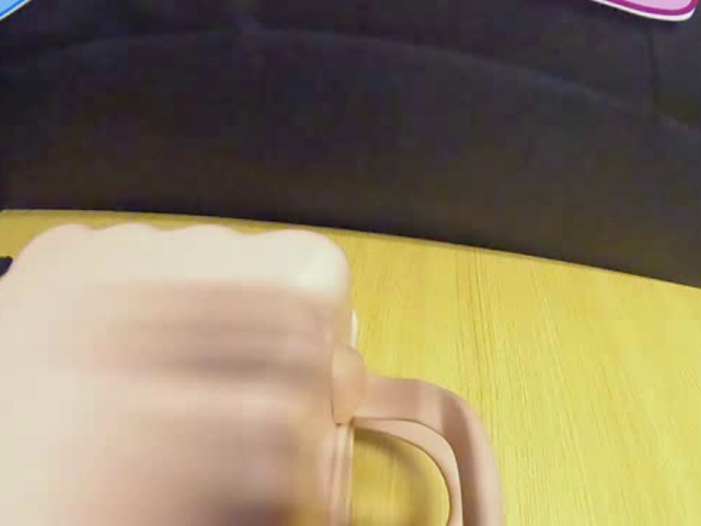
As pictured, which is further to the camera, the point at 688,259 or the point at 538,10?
the point at 688,259

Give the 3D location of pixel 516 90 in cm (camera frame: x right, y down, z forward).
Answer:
(11.3, -15.2, 30.7)

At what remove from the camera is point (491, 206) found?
402mm

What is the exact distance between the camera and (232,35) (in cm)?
29.5

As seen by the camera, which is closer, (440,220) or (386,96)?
(386,96)

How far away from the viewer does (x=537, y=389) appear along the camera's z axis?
35.6cm

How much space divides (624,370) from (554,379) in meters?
0.081

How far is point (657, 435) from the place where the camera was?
30.4cm

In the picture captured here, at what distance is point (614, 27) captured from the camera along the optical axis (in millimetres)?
250

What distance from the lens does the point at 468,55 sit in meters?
0.291

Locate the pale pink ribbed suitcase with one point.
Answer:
(129, 460)

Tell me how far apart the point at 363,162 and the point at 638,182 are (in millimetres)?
243

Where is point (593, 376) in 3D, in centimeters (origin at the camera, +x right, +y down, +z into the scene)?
(22.2, 11.6, 36.5)

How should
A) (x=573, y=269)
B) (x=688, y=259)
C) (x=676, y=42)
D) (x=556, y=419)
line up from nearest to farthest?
(x=676, y=42) < (x=556, y=419) < (x=688, y=259) < (x=573, y=269)

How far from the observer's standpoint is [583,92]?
0.295 metres

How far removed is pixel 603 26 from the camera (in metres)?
0.252

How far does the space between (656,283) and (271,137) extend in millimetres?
480

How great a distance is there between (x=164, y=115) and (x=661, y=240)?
0.490m
